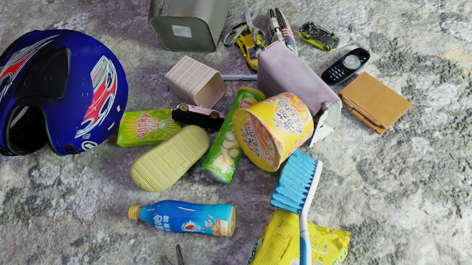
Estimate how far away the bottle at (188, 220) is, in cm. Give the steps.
Edge pixels: (128, 213), (235, 221)
Real span ≈ 21.8 cm
Span in pixels = √((235 − 128)² + (221 − 213)²) = 107 px
Focal length ≈ 340 px
Depth = focal length × real span ÷ span in pixels = 340 × 21.8 ÷ 107 = 69.3 cm
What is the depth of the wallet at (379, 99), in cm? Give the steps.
Edge pixels: (347, 85), (396, 120)
Real span ≈ 13.6 cm
Span in pixels = √((396 − 347)² + (120 − 85)²) = 60 px
Depth = focal length × real span ÷ span in pixels = 340 × 13.6 ÷ 60 = 77.1 cm
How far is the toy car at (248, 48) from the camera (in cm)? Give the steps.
Edge pixels: (232, 28), (257, 69)
Real span ≈ 12.3 cm
Span in pixels = √((257 − 232)² + (69 − 28)²) = 48 px
Depth = focal length × real span ÷ span in pixels = 340 × 12.3 ÷ 48 = 87.1 cm
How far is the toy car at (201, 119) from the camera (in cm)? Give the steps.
Edge pixels: (171, 111), (222, 123)
Real span ≈ 12.0 cm
Span in pixels = √((222 − 171)² + (123 − 111)²) = 52 px
Depth = focal length × real span ÷ span in pixels = 340 × 12.0 ÷ 52 = 78.5 cm
